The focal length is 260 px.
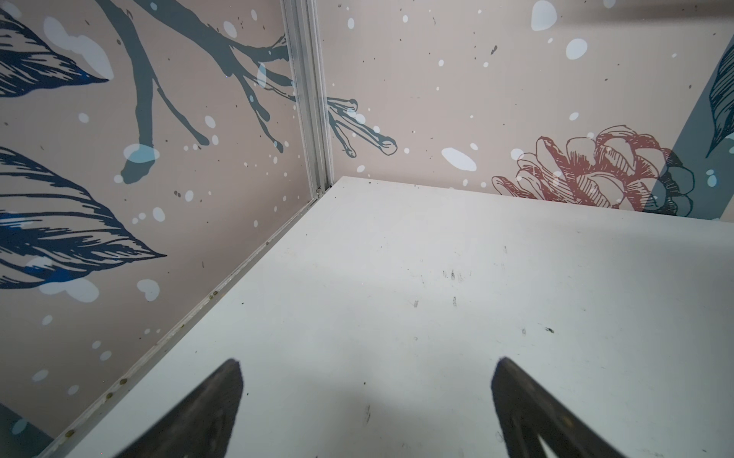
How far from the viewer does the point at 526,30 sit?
35.5 centimetres

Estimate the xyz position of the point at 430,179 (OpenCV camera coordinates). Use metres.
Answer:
(0.124, -0.079, 0.495)

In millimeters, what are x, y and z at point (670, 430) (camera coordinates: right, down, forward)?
(206, 131, 174)

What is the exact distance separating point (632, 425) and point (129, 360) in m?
0.44

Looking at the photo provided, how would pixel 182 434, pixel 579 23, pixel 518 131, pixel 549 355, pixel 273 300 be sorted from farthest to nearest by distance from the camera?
pixel 518 131, pixel 579 23, pixel 273 300, pixel 549 355, pixel 182 434

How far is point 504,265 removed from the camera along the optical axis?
30.7 centimetres

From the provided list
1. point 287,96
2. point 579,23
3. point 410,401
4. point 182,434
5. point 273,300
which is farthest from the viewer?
point 287,96

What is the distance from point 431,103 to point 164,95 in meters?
0.37

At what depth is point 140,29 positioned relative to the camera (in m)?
0.24

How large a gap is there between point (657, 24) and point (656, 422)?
41.1cm

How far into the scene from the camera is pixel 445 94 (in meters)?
0.42

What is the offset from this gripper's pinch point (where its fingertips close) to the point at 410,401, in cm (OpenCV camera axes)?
(3.5, 7.5, 10.0)

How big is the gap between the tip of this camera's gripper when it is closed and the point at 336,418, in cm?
12.6

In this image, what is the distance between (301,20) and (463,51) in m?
0.26

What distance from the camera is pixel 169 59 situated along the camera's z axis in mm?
267

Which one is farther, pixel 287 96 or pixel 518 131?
pixel 287 96

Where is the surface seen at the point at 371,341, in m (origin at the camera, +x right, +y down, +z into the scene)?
(0.005, 0.101, 0.236)

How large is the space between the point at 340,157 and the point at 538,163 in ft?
1.16

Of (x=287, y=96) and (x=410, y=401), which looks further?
(x=287, y=96)

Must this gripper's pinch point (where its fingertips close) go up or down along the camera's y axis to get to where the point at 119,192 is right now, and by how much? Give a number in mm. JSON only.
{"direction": "up", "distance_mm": 78}

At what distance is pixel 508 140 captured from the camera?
0.42 meters

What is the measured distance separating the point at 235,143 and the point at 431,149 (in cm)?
32.2

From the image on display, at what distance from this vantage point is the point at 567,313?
25.1 centimetres

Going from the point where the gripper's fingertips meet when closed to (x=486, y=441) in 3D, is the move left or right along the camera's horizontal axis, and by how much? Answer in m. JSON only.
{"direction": "right", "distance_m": 0.082}

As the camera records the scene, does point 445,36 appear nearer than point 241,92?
No

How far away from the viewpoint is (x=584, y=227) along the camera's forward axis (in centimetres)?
36.3

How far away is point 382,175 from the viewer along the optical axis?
524 mm
